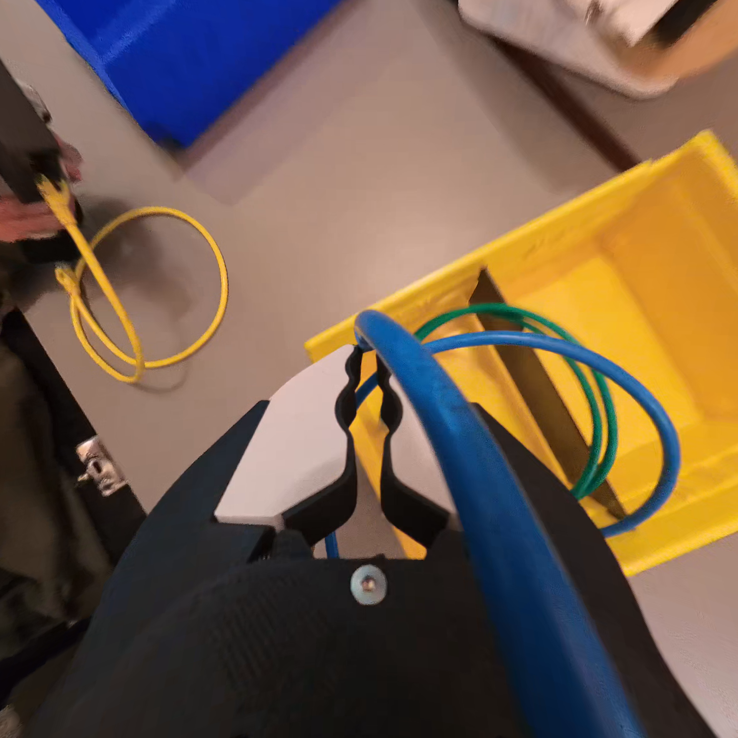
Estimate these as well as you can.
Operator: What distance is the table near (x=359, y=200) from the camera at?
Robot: 31.9 centimetres
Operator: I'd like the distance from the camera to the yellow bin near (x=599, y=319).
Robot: 28.1 centimetres
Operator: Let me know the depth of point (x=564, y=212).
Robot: 19.6 centimetres
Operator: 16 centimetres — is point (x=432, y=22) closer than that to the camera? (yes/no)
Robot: no
